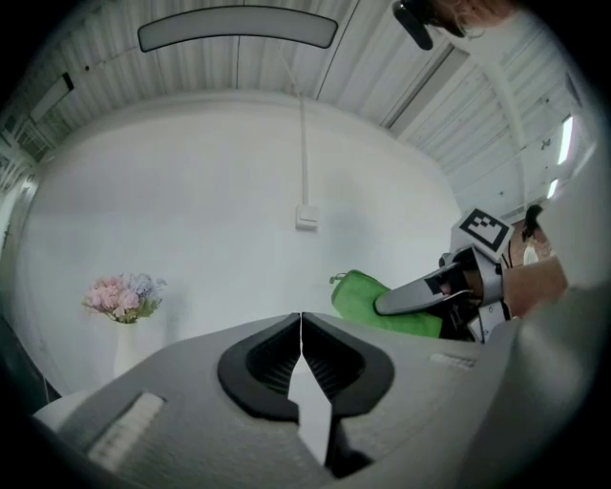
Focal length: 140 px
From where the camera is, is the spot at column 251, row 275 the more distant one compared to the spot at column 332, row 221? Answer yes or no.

no

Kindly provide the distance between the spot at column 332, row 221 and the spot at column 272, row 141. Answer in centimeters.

54 centimeters

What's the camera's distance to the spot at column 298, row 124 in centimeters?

78 centimeters

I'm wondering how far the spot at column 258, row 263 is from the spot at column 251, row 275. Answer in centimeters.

5 centimeters

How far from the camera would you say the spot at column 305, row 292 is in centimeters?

50 centimeters

